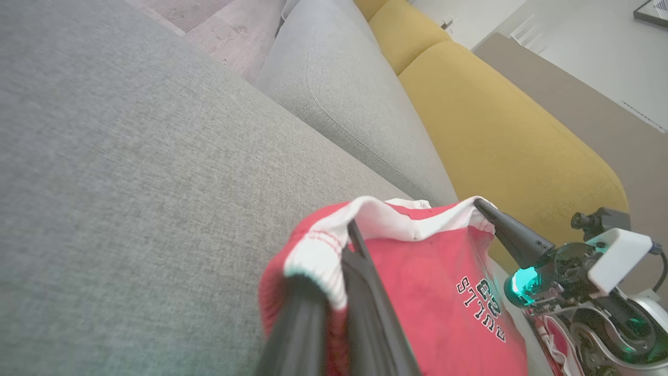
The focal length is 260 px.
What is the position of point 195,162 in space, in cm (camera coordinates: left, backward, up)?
(7.0, -12.7, 1.9)

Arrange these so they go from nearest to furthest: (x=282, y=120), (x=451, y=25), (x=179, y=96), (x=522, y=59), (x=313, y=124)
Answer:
(x=179, y=96)
(x=282, y=120)
(x=313, y=124)
(x=522, y=59)
(x=451, y=25)

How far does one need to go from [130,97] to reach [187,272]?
0.313 ft

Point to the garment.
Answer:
(428,282)

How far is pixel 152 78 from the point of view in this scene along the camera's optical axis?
143 mm

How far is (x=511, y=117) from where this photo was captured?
2.533 ft

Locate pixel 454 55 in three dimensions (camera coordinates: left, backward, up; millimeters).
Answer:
(-553, -1154, 663)

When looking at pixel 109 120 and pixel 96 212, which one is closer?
pixel 96 212

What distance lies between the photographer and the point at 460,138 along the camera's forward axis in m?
0.877

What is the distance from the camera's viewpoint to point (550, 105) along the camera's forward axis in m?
1.023

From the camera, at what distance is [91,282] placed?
7.5 centimetres

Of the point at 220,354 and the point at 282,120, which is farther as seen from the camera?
the point at 282,120

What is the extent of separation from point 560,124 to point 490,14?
1.320 metres

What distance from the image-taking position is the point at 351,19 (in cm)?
114.4

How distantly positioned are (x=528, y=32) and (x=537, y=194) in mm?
1405

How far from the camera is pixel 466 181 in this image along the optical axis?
2.549 feet

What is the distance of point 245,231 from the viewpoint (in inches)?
4.85

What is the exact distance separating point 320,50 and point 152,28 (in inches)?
17.34
